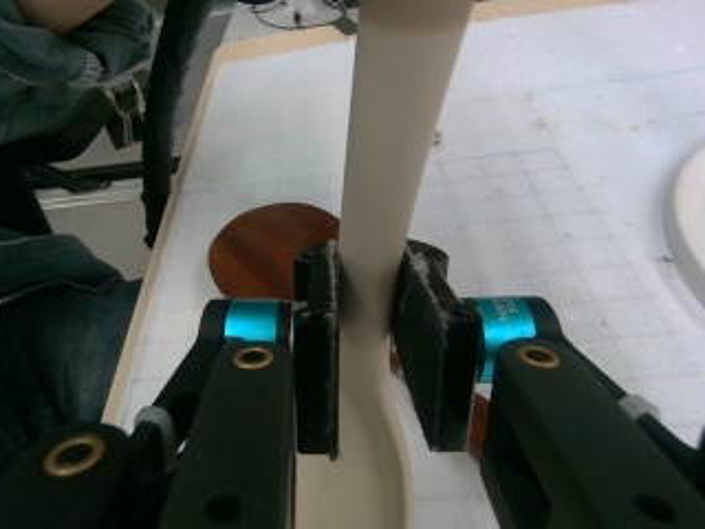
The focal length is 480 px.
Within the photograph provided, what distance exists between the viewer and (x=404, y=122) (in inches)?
3.23

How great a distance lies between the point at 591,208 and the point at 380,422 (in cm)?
21.4

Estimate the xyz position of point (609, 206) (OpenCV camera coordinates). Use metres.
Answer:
(0.137, -0.031, 0.267)

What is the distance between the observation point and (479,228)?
265 mm

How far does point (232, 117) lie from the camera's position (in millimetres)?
376

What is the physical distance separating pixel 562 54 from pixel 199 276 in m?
0.332

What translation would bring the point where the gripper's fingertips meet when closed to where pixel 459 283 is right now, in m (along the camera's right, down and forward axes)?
(0.051, 0.003, 0.127)

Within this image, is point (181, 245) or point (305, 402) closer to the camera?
point (305, 402)

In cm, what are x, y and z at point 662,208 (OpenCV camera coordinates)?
(16.2, -3.0, 26.3)

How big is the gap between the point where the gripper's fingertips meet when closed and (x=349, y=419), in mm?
29

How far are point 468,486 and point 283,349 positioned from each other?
0.136m

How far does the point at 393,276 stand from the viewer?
0.320ft

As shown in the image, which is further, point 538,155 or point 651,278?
point 538,155

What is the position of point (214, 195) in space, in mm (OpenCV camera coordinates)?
(-91, -46, 309)

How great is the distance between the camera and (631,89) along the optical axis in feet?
1.131

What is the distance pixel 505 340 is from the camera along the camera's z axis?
0.075 m

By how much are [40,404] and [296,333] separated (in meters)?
0.301

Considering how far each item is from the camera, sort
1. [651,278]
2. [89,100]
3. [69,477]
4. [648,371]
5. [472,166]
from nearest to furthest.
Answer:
[69,477] → [648,371] → [651,278] → [472,166] → [89,100]

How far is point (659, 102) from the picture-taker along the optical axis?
33.0 cm

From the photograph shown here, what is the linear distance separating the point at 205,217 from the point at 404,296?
22.6 centimetres

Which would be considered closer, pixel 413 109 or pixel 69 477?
pixel 69 477

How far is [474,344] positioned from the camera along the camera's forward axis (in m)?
0.074

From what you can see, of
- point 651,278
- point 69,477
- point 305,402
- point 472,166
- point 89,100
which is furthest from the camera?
point 89,100

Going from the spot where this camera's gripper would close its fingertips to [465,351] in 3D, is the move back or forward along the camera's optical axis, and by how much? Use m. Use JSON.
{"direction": "back", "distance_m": 0.038}

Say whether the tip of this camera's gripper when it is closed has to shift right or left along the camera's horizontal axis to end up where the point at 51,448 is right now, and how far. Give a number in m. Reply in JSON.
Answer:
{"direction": "left", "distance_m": 0.034}

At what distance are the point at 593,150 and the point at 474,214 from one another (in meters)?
0.094

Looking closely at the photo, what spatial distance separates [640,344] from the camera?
0.209 m
